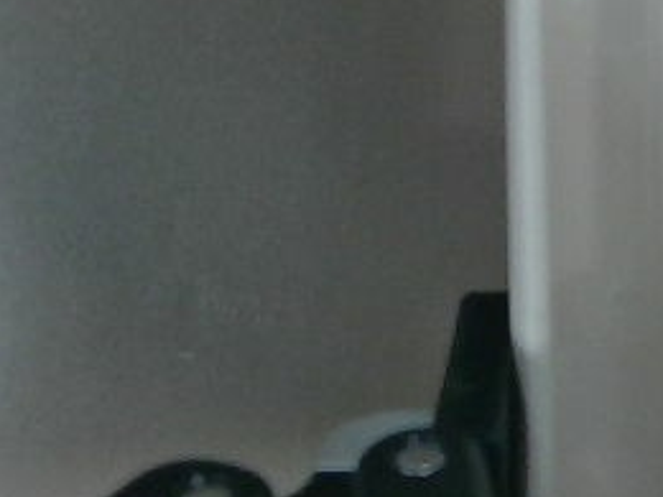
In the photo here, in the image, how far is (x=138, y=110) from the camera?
22.1 centimetres

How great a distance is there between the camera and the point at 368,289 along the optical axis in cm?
21.4

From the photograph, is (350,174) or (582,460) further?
(350,174)

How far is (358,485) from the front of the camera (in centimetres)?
10.8

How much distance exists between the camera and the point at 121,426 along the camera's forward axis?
8.82 inches

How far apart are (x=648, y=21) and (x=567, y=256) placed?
3.3 cm

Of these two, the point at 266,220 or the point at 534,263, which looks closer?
the point at 534,263

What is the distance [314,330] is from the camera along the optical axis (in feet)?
0.710

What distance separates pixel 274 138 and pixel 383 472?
117 mm

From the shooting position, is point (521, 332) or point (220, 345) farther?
point (220, 345)

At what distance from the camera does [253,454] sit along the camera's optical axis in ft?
0.719

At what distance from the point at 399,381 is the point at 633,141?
8.0 centimetres

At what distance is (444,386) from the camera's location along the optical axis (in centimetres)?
13.0

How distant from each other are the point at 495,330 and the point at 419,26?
8.5 centimetres

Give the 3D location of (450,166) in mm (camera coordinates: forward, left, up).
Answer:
(211, -21, 14)

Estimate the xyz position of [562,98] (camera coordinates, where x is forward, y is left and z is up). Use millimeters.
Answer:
(150, -30, 19)

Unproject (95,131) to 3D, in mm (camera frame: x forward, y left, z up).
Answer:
(223, 42, 22)

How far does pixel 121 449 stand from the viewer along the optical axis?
224mm

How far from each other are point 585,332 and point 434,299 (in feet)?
0.217

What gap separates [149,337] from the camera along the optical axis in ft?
0.730

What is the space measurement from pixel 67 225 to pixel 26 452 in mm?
41
